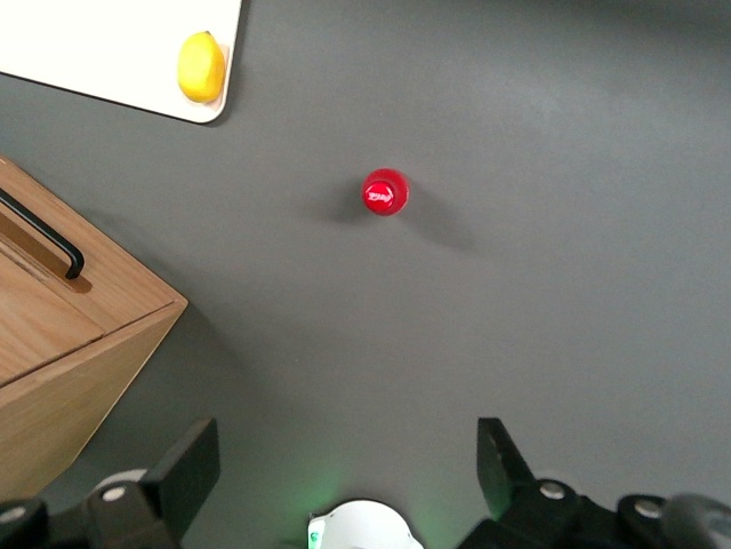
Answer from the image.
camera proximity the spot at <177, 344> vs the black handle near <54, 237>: The black handle near <54, 237>.
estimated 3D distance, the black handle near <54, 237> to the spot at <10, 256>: 4 cm.
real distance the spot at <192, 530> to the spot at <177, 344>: 34 cm.
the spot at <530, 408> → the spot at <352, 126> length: 47 cm.
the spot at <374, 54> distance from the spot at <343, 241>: 24 cm.
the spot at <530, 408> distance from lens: 64 cm.
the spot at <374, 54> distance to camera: 55 cm.
